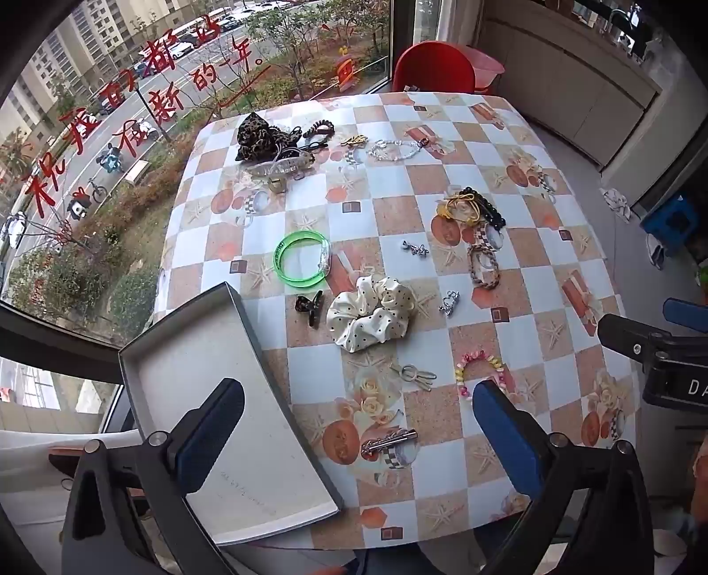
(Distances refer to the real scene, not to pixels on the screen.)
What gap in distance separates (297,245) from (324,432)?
23.8 centimetres

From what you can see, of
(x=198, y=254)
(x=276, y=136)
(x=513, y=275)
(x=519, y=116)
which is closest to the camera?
(x=513, y=275)

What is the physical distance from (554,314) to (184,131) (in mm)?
2431

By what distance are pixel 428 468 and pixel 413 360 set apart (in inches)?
5.13

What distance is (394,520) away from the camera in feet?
0.790

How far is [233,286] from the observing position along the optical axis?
33.8 centimetres

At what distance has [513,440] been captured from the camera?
6.9cm

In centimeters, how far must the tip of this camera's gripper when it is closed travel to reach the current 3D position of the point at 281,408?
16.7

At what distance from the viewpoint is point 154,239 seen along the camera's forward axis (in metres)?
1.238

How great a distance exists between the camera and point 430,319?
31.6 cm

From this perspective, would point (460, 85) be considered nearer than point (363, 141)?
No

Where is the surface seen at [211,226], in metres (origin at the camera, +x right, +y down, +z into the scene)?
(-0.226, -0.118, 0.370)

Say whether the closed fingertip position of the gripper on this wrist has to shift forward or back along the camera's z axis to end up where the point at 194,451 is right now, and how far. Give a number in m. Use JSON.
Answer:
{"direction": "back", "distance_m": 0.069}

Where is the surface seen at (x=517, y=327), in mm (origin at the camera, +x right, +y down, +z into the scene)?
(205, 32, 307)

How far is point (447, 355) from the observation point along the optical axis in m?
0.302

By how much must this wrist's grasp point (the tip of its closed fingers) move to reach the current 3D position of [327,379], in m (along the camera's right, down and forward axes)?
(-0.034, 0.053, 0.169)

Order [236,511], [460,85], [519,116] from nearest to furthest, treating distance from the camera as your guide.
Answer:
[236,511] < [519,116] < [460,85]

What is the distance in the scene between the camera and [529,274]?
32.8 centimetres

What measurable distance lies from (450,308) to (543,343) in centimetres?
14.3

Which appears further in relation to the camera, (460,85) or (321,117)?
(460,85)

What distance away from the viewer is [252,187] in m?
0.392

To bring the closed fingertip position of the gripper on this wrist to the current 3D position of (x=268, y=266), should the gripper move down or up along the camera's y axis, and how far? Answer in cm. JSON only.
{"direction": "up", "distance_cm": 8.3}

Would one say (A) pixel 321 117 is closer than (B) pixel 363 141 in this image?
No

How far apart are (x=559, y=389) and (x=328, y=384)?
0.303 m

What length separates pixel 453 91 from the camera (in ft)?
2.548

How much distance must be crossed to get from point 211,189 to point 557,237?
58.4 centimetres

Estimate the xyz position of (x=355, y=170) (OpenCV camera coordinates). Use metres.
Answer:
(-0.003, -0.209, 0.395)
